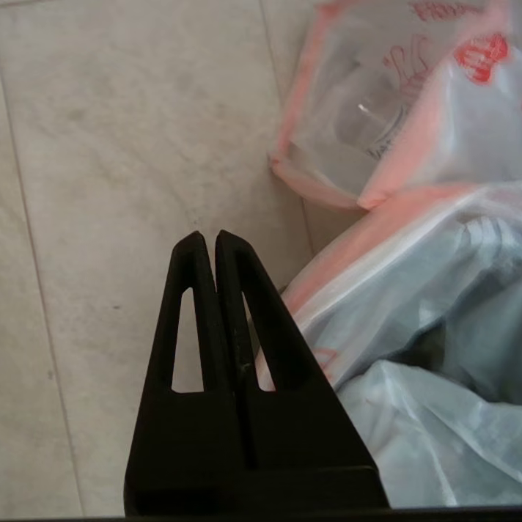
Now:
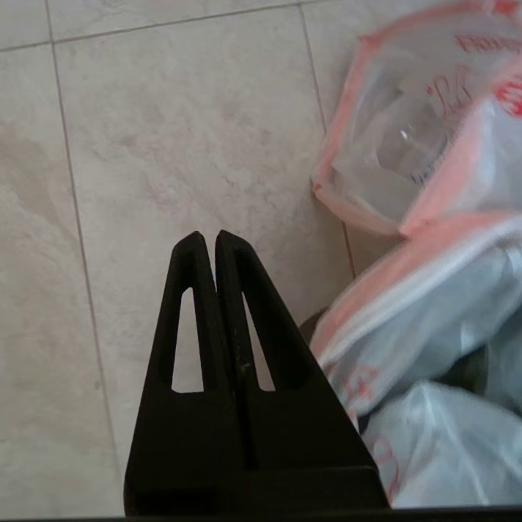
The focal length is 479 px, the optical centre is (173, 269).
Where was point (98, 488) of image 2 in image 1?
[54, 481]
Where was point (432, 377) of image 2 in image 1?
[390, 355]
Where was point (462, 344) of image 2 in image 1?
[421, 321]
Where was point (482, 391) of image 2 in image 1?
[439, 368]
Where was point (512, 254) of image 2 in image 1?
[472, 227]
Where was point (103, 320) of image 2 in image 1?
[55, 306]
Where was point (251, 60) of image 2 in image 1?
[205, 29]
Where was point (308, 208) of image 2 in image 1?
[265, 184]
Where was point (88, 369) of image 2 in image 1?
[40, 357]
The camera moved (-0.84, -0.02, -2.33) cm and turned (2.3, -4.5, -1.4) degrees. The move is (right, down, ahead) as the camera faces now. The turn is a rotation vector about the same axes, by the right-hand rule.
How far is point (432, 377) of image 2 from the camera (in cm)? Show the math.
Same point in image 1: (390, 355)
Lens distortion: small
Without the rotation = (390, 355) rotated by (-2.3, 4.5, 1.4) degrees = (437, 385)
Disparity in y = 385 − 377 = 8 px, too small to triangulate
Depth ≈ 37.8 cm
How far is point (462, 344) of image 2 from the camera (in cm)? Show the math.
Same point in image 1: (421, 321)
Lens distortion: small
Without the rotation = (421, 321) rotated by (-2.3, 4.5, 1.4) degrees = (471, 350)
Disparity in x = 471 − 462 = 9 px, too small to triangulate
Depth ≈ 34.1 cm
